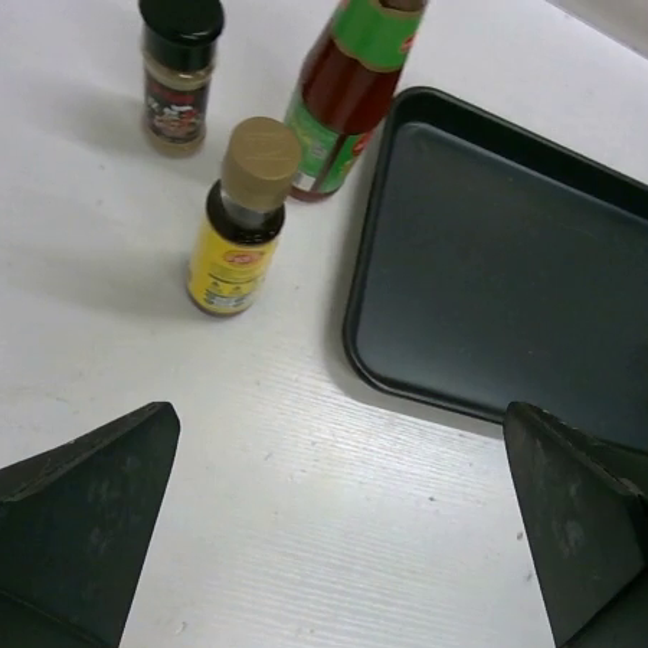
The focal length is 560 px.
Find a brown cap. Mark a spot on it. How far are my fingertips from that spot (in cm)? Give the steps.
Where the fingertips would meet: pixel (338, 416), depth ~ 14.9 cm
Brown cap: pixel (262, 157), depth ~ 21.3 cm
Ahead = object depth - fingertip depth = 21.3 - 14.9 = 6.4 cm
Right of the fingertips ~ -3.1 cm
Down from the fingertips ~ -9.1 cm
Total distance = sqrt(ahead**2 + right**2 + down**2) = sqrt(6.4**2 + (-3.1)**2 + (-9.1)**2) = 11.5 cm
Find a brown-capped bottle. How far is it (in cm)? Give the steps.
Pixel: (244, 219)
Opposite edges: (206, 207), (281, 227)
Apparent size = sqrt((281 - 206)**2 + (227 - 207)**2) = 78 px
True size ~ 3.4 cm
Depth = focal length * true size / apparent size = 560 * 3.4 / 78 = 24.4 cm
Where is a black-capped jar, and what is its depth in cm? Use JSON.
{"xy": [183, 29], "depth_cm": 26.7}
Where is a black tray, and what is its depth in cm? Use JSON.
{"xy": [526, 274], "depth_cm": 43.7}
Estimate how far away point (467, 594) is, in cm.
35.9
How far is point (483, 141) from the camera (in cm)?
44.6
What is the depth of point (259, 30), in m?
0.407
